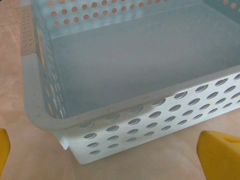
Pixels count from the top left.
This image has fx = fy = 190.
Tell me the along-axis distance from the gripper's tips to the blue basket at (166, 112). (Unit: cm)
3.3 centimetres

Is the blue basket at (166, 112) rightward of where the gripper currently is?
yes

